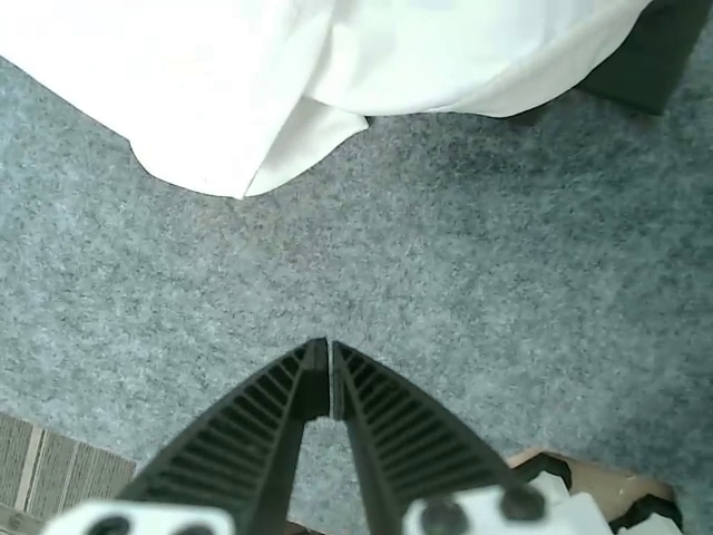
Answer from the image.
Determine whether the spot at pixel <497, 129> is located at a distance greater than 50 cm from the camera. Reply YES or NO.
NO.
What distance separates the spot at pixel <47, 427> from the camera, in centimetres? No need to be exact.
25 cm.
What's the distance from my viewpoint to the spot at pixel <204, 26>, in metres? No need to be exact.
0.13 m.
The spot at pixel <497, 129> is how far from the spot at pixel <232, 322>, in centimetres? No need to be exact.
14 cm.
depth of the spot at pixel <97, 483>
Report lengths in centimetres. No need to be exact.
115 cm.
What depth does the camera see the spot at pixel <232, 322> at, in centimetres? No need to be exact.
22 cm.
